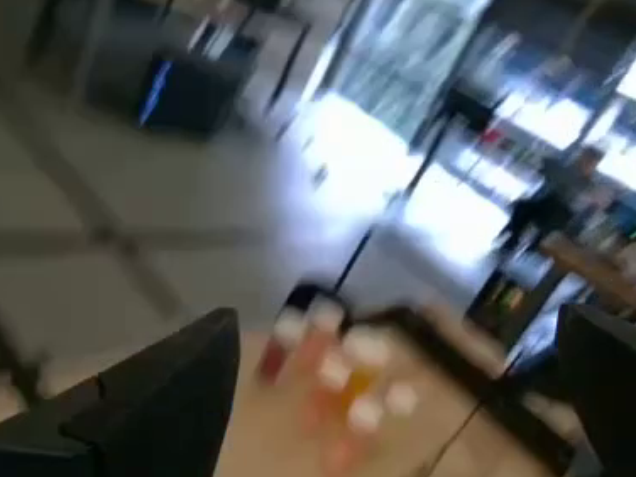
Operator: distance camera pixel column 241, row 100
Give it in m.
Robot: Its depth is about 3.89 m.
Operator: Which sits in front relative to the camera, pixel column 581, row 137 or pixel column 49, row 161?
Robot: Closer: pixel column 49, row 161
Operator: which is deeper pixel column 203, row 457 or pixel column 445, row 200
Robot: I'd go with pixel column 445, row 200.
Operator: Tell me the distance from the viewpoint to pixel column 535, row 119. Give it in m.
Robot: 3.33 m, roughly.
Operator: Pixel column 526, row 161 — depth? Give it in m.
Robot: Somewhere near 3.33 m.
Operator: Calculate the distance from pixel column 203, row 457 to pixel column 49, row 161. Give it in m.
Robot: I'd say 2.76 m.
